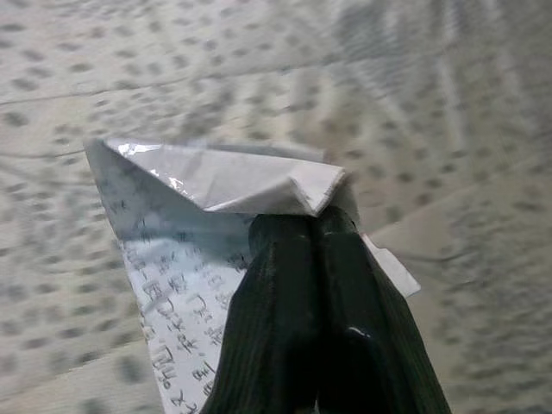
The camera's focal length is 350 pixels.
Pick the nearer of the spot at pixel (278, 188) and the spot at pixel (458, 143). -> the spot at pixel (278, 188)
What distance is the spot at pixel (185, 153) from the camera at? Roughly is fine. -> about 10 centimetres
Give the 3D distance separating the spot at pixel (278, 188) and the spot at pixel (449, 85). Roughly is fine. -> about 18 centimetres
